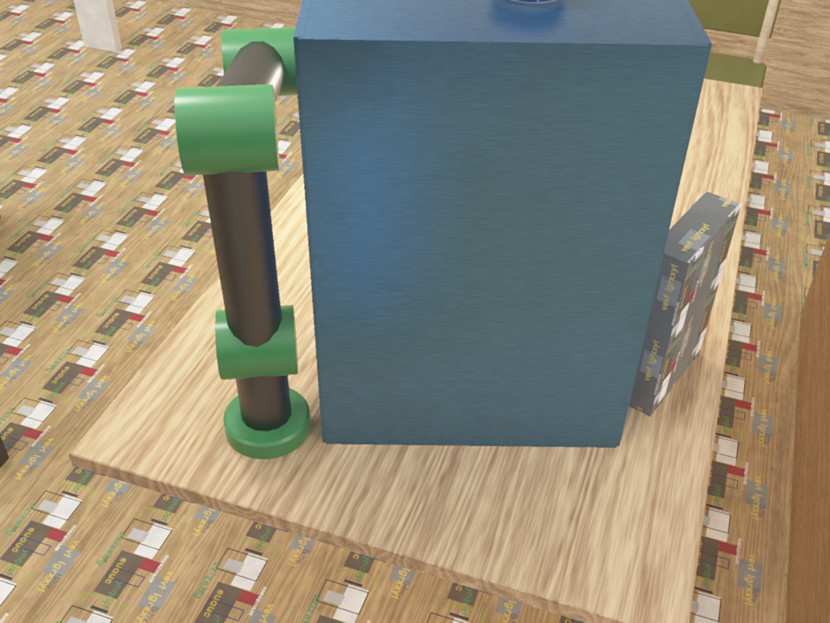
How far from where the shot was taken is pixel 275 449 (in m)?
1.373

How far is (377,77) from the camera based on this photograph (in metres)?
1.029

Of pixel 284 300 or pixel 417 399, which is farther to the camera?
pixel 284 300

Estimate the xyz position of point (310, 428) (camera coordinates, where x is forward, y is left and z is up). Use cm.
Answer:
(142.6, 16.0, -17.8)

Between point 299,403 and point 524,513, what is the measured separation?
1.235ft

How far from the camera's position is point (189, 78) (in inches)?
148.76

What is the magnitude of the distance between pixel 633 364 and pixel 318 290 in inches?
17.65

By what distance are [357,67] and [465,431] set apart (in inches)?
23.38

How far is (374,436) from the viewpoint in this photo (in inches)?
55.14

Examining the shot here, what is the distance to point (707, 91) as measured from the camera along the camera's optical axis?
231.7 cm

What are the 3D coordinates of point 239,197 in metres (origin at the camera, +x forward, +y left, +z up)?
(1.096, 0.205, 0.133)

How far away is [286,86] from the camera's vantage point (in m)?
1.368

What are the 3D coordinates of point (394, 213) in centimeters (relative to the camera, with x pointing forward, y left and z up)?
(114.4, 2.5, 11.9)

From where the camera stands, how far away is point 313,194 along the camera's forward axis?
3.697ft

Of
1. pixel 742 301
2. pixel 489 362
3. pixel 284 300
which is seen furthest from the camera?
pixel 742 301

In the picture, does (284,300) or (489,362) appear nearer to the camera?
(489,362)

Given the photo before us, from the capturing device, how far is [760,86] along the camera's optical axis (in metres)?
2.786

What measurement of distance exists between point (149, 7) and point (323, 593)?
10.634 ft

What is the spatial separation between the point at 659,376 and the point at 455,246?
0.433m

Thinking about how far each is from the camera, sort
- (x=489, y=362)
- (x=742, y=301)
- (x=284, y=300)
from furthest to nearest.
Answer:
(x=742, y=301), (x=284, y=300), (x=489, y=362)

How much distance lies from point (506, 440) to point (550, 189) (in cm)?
44.2

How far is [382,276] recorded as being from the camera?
1206 mm

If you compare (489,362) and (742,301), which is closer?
(489,362)
